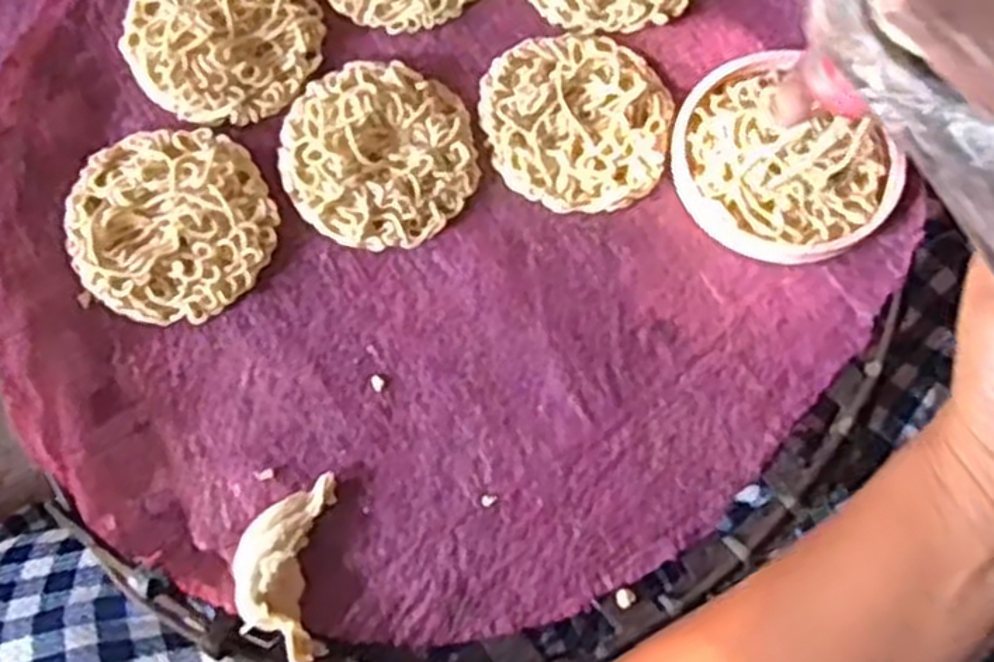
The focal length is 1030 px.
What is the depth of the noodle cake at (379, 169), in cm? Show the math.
Edge pixels: (277, 156), (479, 156)
Actual size ≈ 8.0 cm
Size in the image = 479 − 277 = 202 px
Distance = focal length × actual size ÷ size in the image = 1030 × 8.0 ÷ 202 = 40.8 cm
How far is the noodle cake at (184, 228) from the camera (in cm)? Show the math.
Edge pixels: (63, 226), (279, 226)
Actual size ≈ 8.4 cm
Size in the image = 279 − 63 = 216 px
Distance = focal length × actual size ÷ size in the image = 1030 × 8.4 ÷ 216 = 40.1 cm
